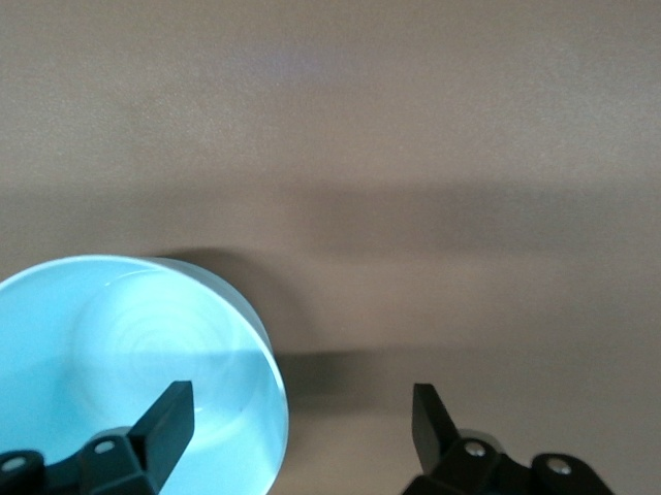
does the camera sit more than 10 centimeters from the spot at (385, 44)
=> yes
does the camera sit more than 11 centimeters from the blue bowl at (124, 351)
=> yes
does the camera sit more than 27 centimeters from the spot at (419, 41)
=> no
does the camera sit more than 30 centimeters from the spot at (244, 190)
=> no
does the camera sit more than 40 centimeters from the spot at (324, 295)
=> no
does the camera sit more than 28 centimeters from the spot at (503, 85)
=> no
